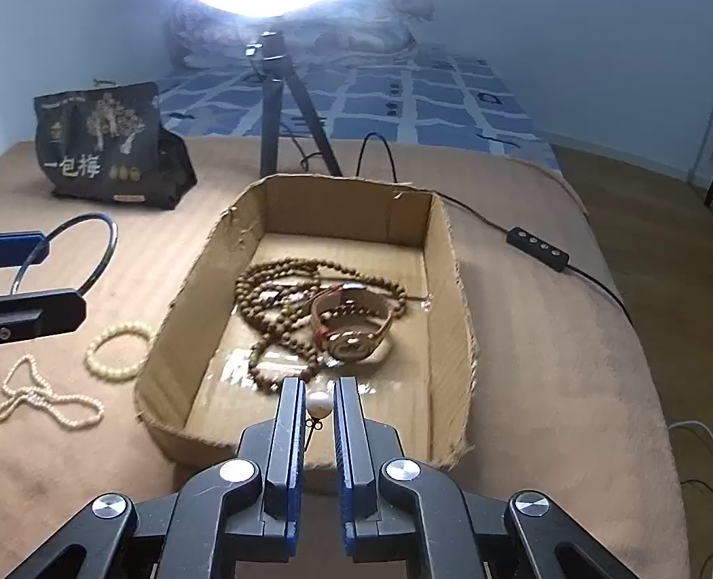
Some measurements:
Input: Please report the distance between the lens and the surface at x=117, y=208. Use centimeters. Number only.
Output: 44.3
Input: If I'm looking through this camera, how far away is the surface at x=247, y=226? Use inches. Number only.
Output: 14.2
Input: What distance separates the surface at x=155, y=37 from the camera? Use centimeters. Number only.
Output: 95.7
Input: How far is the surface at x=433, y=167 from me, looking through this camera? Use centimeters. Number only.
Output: 54.3
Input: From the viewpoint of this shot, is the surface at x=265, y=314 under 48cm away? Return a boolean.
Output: true
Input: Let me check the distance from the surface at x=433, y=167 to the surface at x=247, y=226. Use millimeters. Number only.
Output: 293
